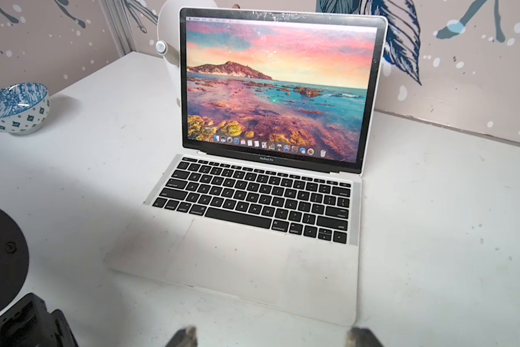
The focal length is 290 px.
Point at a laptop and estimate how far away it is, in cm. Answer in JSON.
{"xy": [245, 224], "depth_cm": 40.0}
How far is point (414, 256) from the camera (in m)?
0.364
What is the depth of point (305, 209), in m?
0.415
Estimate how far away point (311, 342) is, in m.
0.301
